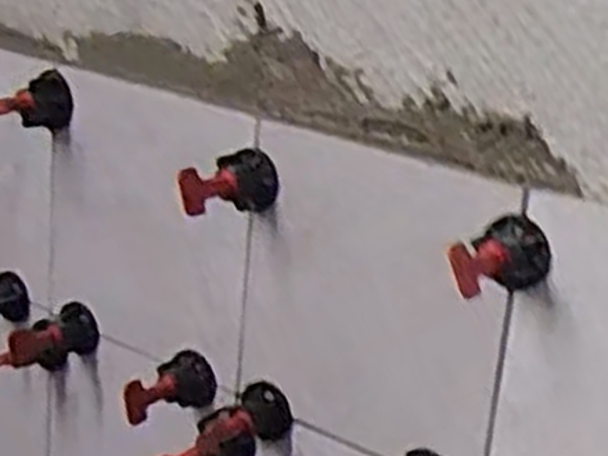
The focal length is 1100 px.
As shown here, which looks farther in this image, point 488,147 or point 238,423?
point 238,423

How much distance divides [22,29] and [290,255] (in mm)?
236

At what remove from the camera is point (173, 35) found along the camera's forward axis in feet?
1.941

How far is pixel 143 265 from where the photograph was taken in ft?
2.049

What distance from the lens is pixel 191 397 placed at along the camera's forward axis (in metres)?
0.590

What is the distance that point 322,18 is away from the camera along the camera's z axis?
1.751 ft

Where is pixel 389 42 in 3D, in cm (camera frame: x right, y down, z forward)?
(4.0, -8.6, 51.1)

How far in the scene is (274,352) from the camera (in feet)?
1.849

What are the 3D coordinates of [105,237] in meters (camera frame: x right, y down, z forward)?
(-0.112, 0.006, 0.635)

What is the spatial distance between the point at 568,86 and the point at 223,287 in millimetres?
224

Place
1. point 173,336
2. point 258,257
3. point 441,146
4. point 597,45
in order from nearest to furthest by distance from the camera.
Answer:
1. point 597,45
2. point 441,146
3. point 258,257
4. point 173,336

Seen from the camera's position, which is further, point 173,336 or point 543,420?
point 173,336

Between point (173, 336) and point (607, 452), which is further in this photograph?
point (173, 336)

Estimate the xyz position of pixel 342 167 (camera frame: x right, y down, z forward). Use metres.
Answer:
(0.018, -0.029, 0.517)

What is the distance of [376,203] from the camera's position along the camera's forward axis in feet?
1.668

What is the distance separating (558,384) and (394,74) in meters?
0.161

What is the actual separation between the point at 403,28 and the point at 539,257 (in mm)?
126

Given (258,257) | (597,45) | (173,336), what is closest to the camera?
(597,45)

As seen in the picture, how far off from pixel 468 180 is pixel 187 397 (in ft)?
0.679

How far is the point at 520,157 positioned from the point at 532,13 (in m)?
0.061

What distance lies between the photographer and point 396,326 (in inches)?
20.36

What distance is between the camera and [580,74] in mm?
451

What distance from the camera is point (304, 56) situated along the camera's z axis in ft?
1.789
